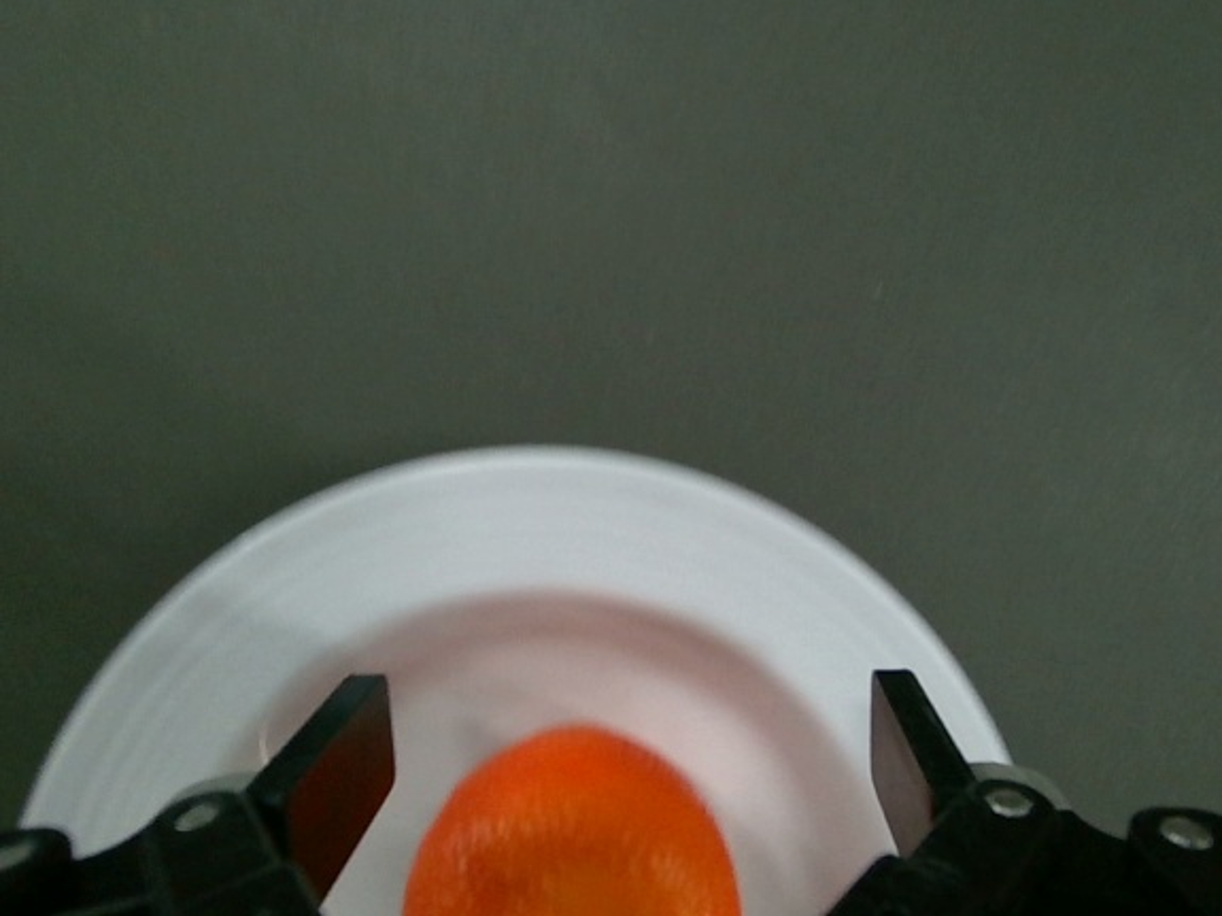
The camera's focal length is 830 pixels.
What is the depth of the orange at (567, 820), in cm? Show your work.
Actual size: about 5.3 cm
Endpoints: (436, 820), (713, 820)
Apparent size = 713 - 436 = 277 px
Depth = focal length * actual size / apparent size = 830 * 5.3 / 277 = 15.9 cm
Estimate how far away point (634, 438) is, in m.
0.210
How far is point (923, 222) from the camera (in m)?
0.214
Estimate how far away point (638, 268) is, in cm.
21.2
